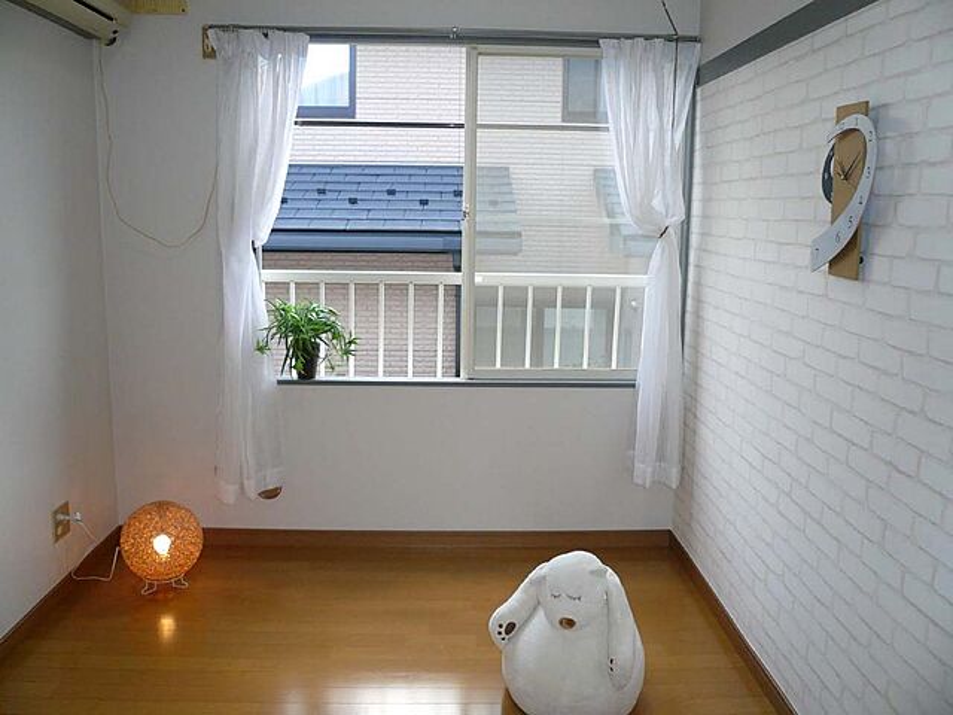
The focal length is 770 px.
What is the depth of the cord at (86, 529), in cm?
283.8
